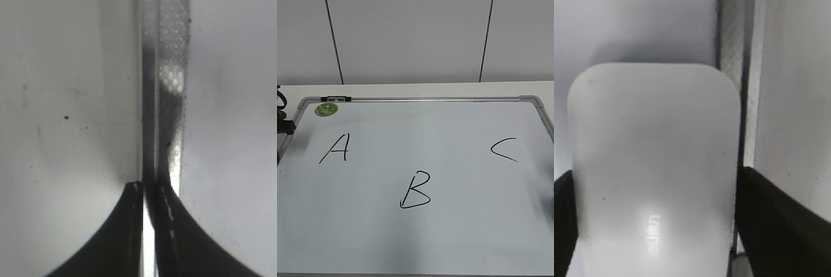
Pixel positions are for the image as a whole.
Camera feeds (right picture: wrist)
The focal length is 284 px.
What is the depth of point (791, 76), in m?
0.14
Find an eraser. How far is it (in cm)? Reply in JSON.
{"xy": [654, 143], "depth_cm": 10.1}
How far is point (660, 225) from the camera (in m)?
0.11
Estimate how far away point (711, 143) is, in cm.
10.2
